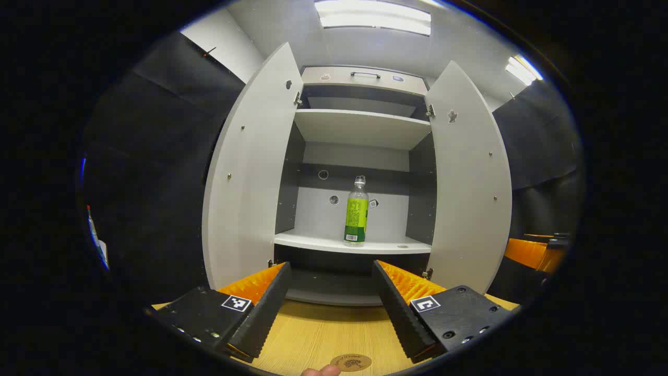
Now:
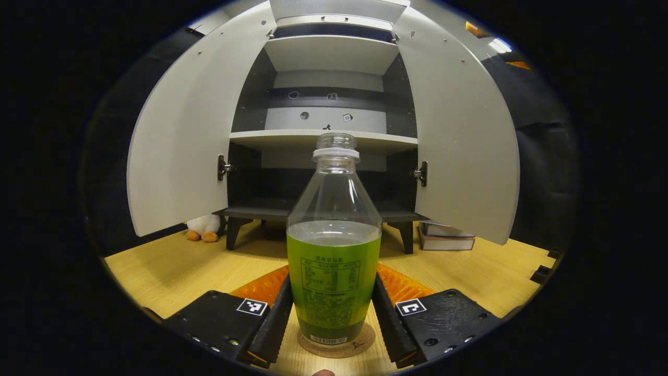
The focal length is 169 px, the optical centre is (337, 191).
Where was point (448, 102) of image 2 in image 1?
[463, 233]
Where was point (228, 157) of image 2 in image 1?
[272, 258]
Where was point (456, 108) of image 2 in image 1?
[467, 243]
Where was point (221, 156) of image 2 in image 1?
[268, 261]
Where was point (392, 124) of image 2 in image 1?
[413, 211]
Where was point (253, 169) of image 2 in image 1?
[287, 251]
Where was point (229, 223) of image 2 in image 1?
hidden
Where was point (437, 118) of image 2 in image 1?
[451, 240]
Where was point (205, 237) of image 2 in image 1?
hidden
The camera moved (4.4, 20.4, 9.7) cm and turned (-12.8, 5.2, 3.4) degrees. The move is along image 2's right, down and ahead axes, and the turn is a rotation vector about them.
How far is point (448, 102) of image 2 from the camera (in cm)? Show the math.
Match in image 1: (463, 233)
Lens distortion: too large to triangulate
Depth by eye ≈ 21.3 cm
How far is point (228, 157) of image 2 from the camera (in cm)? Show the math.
Match in image 1: (272, 258)
Lens distortion: too large to triangulate
Depth by eye ≈ 31.0 cm
